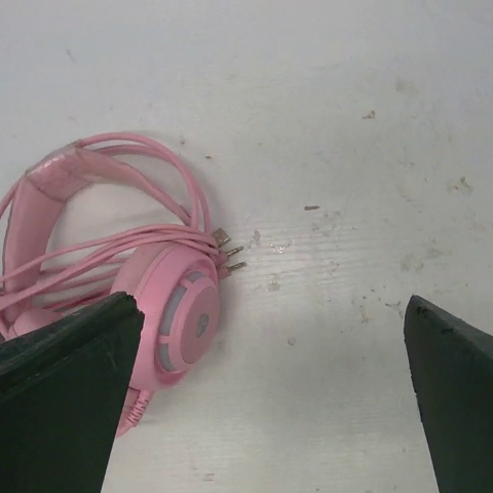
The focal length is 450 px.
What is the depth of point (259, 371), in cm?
35.8
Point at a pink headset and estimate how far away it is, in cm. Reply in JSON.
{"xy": [172, 271], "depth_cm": 27.5}
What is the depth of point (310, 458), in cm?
34.9
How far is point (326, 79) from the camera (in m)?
0.38
